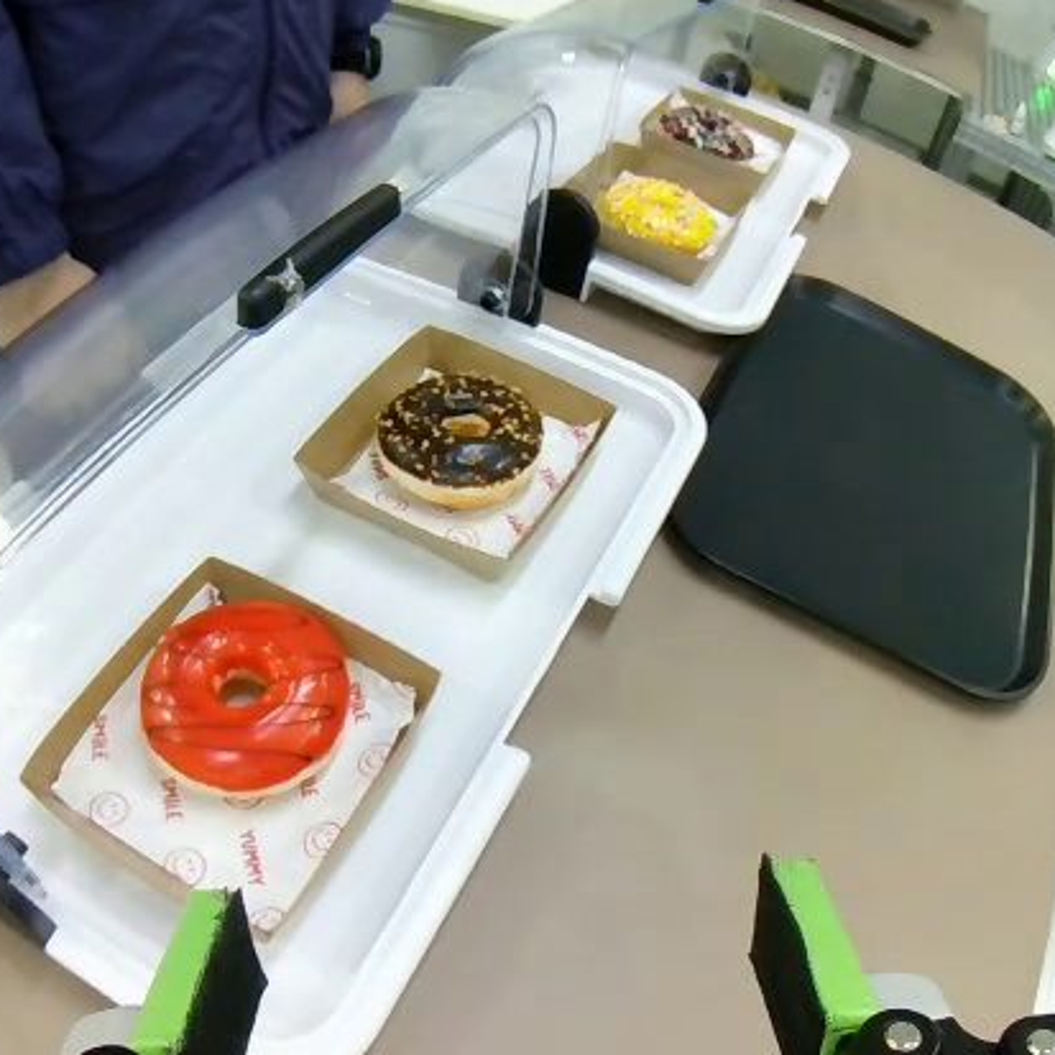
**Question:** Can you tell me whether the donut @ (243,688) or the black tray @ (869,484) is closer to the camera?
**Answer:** donut

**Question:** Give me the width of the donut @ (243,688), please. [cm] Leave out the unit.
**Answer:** 9.0

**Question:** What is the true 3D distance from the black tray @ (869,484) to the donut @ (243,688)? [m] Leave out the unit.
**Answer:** 0.419

